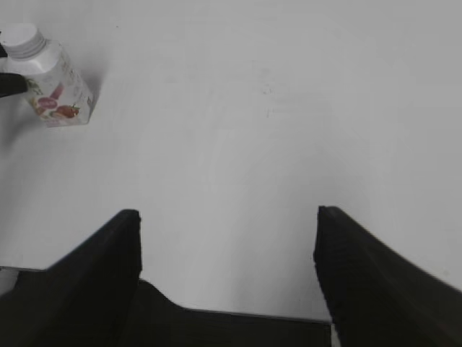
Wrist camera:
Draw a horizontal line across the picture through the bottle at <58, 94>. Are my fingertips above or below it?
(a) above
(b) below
b
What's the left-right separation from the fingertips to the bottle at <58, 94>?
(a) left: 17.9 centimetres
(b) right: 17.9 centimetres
a
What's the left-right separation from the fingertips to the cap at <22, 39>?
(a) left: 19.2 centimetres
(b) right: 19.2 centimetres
a
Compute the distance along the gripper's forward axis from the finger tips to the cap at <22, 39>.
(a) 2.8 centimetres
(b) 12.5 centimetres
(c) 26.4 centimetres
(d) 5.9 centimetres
c
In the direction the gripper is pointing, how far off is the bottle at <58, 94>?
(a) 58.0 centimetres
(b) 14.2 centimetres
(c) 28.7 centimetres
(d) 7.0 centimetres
c
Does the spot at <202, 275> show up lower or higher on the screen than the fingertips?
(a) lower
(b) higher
a
